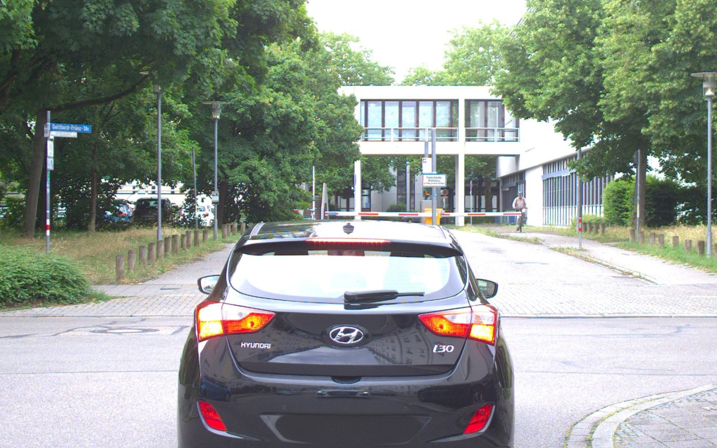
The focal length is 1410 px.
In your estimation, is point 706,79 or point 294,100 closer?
point 706,79

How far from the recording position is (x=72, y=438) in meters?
9.56

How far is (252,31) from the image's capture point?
33994 millimetres

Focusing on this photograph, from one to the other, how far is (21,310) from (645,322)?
924cm

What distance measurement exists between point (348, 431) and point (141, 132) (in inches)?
1618

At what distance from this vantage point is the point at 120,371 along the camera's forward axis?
13366 mm

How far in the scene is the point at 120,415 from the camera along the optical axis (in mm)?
10568

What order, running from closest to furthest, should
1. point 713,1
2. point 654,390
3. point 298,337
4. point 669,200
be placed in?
point 298,337 → point 654,390 → point 713,1 → point 669,200

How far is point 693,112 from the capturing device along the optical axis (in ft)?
132

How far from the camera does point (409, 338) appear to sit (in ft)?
22.7

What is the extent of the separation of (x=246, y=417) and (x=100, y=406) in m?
4.53

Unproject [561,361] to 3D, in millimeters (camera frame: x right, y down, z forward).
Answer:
(2059, 1385, 14341)

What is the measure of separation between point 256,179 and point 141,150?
8173mm

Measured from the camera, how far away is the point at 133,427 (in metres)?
9.92

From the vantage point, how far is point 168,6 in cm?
2795

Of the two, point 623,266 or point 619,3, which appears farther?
point 619,3

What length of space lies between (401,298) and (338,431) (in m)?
0.74

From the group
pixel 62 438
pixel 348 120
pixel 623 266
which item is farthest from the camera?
pixel 348 120

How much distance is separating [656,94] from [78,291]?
22705 mm

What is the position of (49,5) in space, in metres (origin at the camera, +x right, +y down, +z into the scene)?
(-5.89, -4.13, 26.96)

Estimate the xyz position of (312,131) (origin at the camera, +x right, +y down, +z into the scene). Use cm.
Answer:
(-186, -365, 5640)

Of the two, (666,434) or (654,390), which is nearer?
(666,434)

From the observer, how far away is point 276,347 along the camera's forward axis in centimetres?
699
